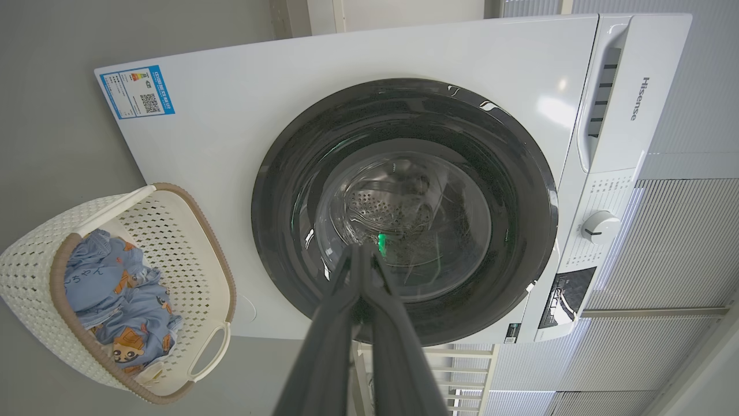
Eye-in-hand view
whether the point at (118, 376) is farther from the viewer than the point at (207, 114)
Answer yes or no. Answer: No.
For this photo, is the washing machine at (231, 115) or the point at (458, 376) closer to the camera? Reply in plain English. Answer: Of the two, the washing machine at (231, 115) and the point at (458, 376), the one nearest the camera is the washing machine at (231, 115).
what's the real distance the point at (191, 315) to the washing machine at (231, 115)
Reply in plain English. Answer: The point at (191, 315) and the washing machine at (231, 115) sit about 37cm from each other.
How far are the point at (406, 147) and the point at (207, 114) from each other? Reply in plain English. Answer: The straight-line distance between the point at (406, 147) and the point at (207, 114) is 29cm.
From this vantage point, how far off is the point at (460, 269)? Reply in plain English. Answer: The z-distance from the camera to the point at (460, 269) is 51cm.
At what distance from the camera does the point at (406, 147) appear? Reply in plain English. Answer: The distance between the lens and the point at (406, 147) is 40cm.
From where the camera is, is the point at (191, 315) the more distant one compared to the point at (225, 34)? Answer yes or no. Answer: No.
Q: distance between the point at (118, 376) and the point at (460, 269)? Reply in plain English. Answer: Straight-line distance, the point at (118, 376) to the point at (460, 269): 50cm.
